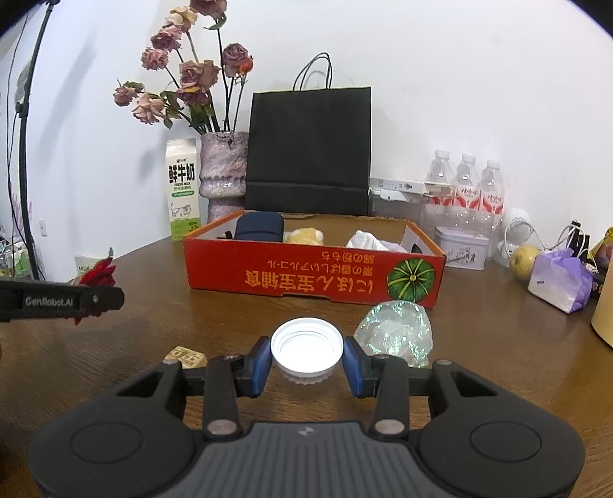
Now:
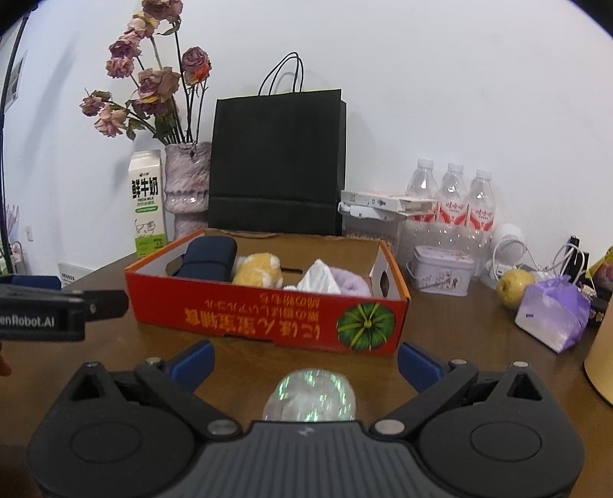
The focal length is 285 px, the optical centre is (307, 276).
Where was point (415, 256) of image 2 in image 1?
[436, 235]
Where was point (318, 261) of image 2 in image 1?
[359, 231]
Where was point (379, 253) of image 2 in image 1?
[406, 230]
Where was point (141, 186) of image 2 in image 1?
[178, 171]
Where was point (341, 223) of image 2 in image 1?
[372, 206]
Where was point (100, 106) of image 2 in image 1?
[133, 97]
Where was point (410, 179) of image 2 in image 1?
[429, 168]
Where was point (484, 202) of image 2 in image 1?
[494, 188]
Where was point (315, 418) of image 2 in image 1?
[399, 329]
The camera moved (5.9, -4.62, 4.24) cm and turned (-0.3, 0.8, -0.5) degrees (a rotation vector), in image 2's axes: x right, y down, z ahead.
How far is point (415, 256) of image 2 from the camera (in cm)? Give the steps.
Same point in image 1: (436, 235)
Lens distortion: too large to triangulate
Depth by eye ≈ 47.4 cm
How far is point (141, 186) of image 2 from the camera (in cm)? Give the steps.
Same point in image 1: (178, 171)
Lens distortion: too large to triangulate
Depth by eye ≈ 50.2 cm
